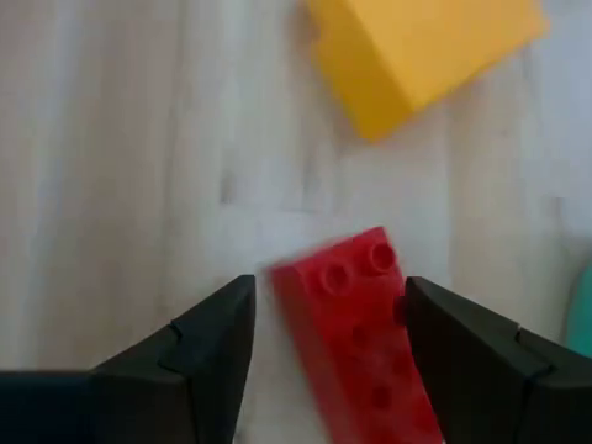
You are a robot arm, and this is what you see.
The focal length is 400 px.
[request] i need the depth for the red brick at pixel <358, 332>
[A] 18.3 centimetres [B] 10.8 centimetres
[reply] [B]
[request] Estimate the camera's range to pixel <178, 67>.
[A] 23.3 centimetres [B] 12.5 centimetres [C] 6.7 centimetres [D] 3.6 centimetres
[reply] [B]
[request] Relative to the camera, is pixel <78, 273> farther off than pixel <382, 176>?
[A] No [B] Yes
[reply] [A]
